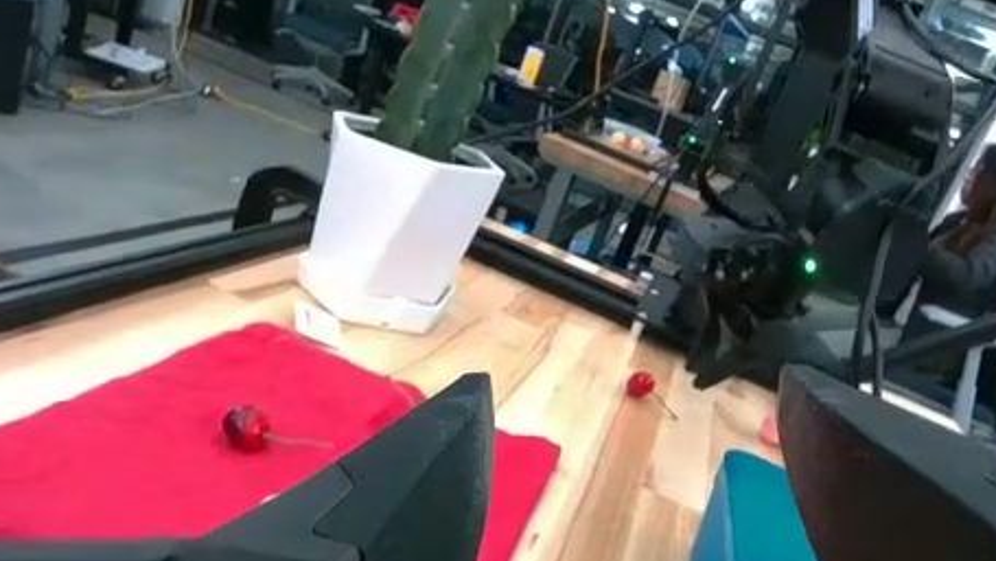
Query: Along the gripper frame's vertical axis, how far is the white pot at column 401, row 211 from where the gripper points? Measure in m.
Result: For the arm to point straight at the white pot at column 401, row 211, its up/down shift in the gripper's own frame is 0.079 m down.
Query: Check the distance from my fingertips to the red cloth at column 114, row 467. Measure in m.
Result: The distance separating the red cloth at column 114, row 467 from the fingertips is 0.314 m.
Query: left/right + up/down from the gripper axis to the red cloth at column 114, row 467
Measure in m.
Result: To center the red cloth at column 114, row 467 on the tool axis, the gripper moves 0.220 m left and 0.138 m down.
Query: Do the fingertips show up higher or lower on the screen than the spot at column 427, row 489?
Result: The fingertips are higher in the photo.
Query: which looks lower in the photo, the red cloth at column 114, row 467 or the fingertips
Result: The red cloth at column 114, row 467 is lower in the photo.
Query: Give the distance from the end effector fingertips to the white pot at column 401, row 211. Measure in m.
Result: Right now, the white pot at column 401, row 211 is 0.442 m from the gripper tips.
